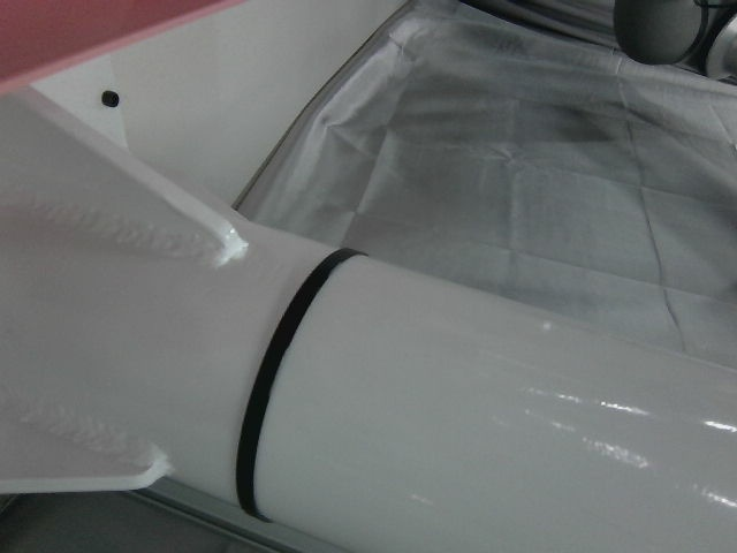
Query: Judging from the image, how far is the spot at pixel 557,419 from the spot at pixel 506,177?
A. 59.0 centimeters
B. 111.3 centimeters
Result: A
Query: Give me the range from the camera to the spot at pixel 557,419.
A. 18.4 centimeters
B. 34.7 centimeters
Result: A
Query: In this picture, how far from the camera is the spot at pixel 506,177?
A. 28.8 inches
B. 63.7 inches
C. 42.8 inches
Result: A
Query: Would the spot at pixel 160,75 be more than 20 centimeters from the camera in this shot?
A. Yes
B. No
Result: A
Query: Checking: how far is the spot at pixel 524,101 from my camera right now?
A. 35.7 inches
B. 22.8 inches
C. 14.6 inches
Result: A
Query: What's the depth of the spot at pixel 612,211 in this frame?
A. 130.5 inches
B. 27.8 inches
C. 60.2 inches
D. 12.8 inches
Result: B
